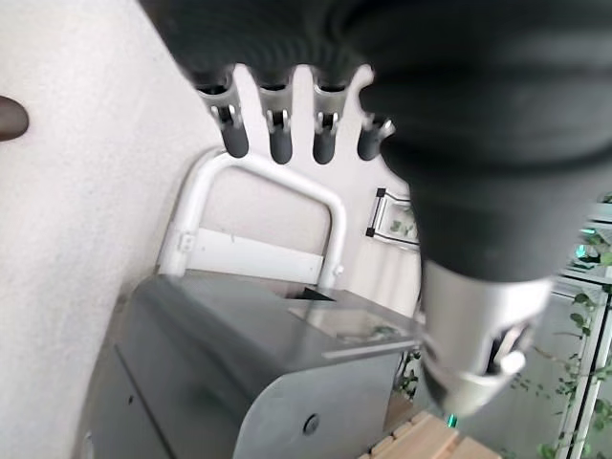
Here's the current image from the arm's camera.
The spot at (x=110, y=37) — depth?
464 mm

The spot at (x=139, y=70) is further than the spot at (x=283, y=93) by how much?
356 mm

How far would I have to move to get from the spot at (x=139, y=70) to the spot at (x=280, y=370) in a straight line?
529 mm

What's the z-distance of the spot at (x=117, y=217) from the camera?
509 mm

